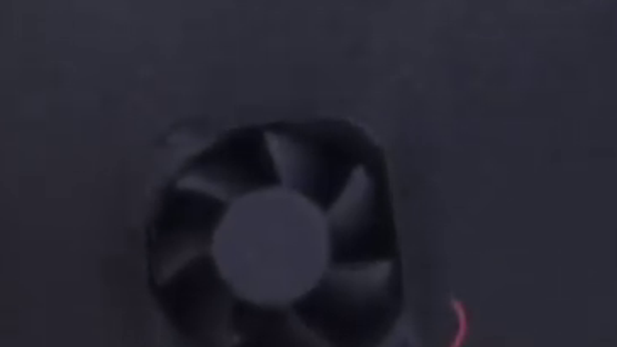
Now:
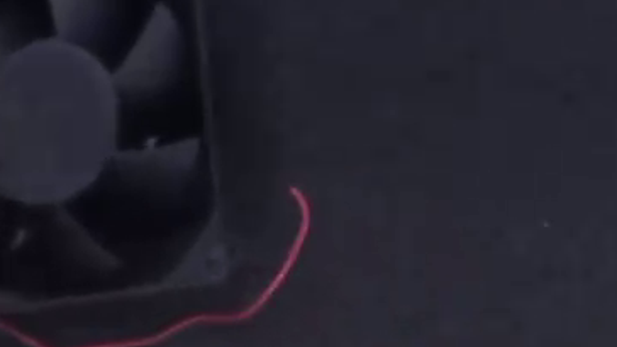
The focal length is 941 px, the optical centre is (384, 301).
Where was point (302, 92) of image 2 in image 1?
[454, 235]
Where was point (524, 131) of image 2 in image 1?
[611, 260]
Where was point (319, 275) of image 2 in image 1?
out of view
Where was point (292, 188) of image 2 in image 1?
[454, 302]
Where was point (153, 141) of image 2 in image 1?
[356, 261]
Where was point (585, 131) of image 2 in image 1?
out of view
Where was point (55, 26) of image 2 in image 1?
[278, 177]
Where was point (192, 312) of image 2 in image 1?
out of view
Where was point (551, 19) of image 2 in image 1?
out of view
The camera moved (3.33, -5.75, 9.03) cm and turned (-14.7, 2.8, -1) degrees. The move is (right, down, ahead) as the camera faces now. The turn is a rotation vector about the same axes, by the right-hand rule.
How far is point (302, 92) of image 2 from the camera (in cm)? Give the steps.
Match in image 1: (454, 235)
Lens distortion: too large to triangulate
Depth ≈ 25.3 cm
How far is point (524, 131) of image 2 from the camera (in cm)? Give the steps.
Match in image 1: (611, 260)
Lens distortion: too large to triangulate
Depth ≈ 25.5 cm
